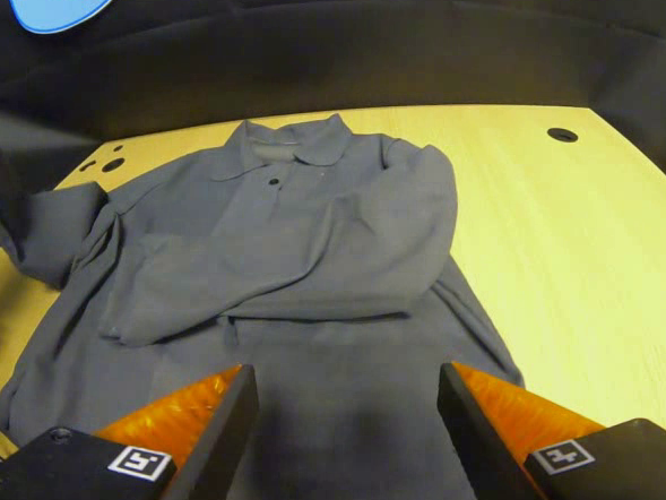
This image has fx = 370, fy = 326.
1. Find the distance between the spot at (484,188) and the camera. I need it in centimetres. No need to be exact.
I'd say 39 centimetres.
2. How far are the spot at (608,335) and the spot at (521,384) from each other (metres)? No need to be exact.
0.10 metres
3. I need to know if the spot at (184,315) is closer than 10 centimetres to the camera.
No.
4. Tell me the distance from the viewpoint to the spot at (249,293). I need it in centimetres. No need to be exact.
The depth is 29 centimetres.
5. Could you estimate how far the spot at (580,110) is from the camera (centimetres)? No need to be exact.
It's roughly 54 centimetres from the lens.
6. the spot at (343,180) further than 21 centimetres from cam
Yes.
